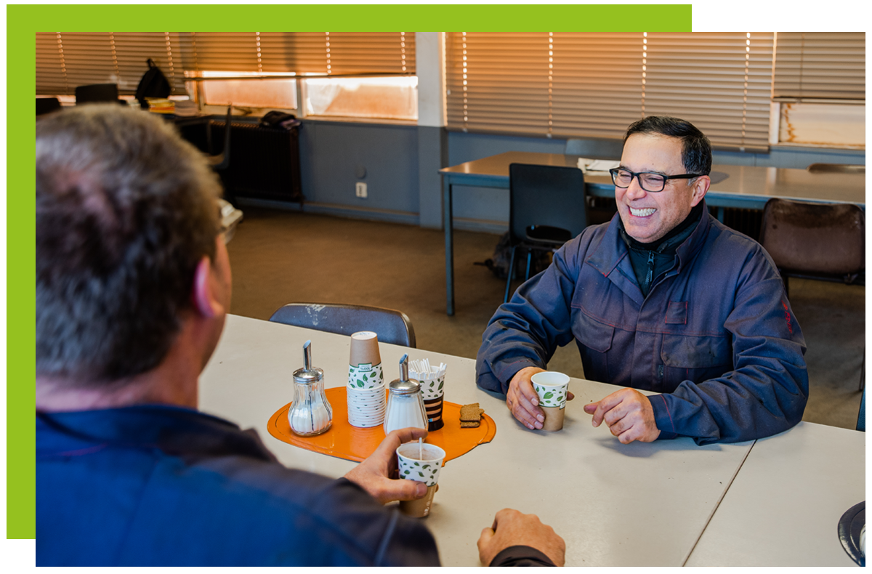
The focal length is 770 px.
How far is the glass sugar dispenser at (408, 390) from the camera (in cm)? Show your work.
Edges: (404, 354), (414, 427)
True span ≈ 13.9 cm
Span in the image = √((414 - 404)² + (427 - 354)²) = 74 px
Distance = focal length · true span / span in the image = 770 · 13.9 / 74 = 144.6 cm
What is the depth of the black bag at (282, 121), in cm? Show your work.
Edges: (261, 117), (301, 122)
True span ≈ 35.3 cm
Span in the image = √((301 - 261)² + (122 - 117)²) = 40 px
Distance = focal length · true span / span in the image = 770 · 35.3 / 40 = 679.5 cm
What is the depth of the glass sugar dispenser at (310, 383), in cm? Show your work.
Edges: (309, 340), (308, 436)
True span ≈ 18.6 cm
Span in the image = √((309 - 308)² + (436 - 340)²) = 96 px
Distance = focal length · true span / span in the image = 770 · 18.6 / 96 = 149.2 cm
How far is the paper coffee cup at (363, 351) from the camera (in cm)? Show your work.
Edges: (365, 331), (365, 364)
True span ≈ 6.5 cm
Span in the image = 364 - 331 = 33 px
Distance = focal length · true span / span in the image = 770 · 6.5 / 33 = 151.7 cm
